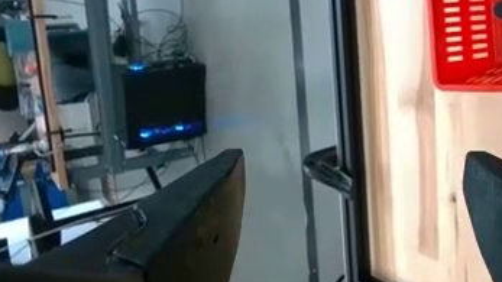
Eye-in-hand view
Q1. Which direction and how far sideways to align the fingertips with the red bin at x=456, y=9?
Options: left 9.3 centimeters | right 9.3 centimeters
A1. right 9.3 centimeters

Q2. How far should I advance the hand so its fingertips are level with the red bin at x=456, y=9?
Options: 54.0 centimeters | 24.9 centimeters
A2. 24.9 centimeters

